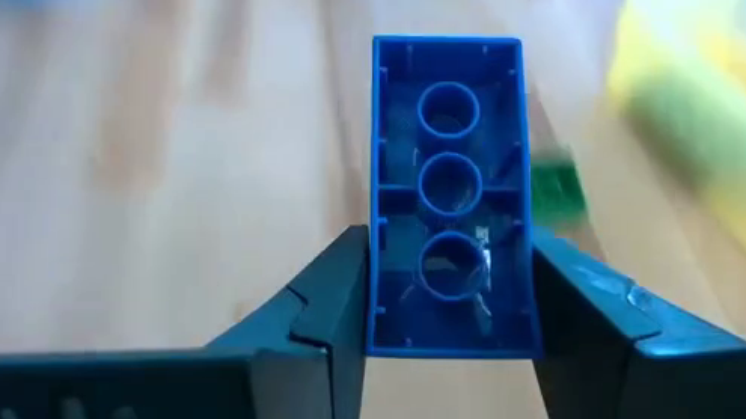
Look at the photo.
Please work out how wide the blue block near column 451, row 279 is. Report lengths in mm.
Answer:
31 mm
